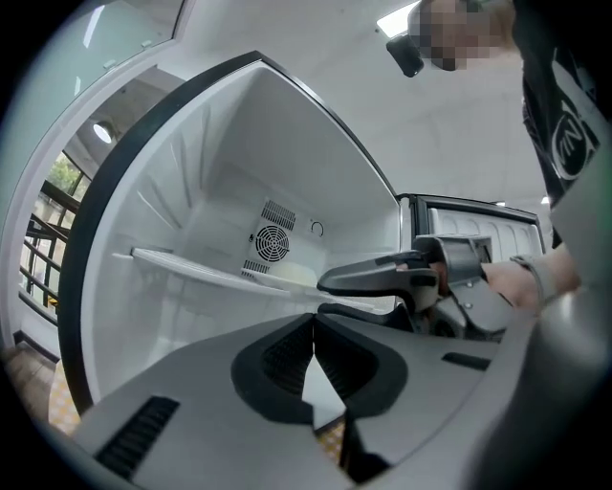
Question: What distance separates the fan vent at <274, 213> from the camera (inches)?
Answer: Close to 12.9 inches.

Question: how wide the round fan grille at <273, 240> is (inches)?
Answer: 3.0 inches or so.

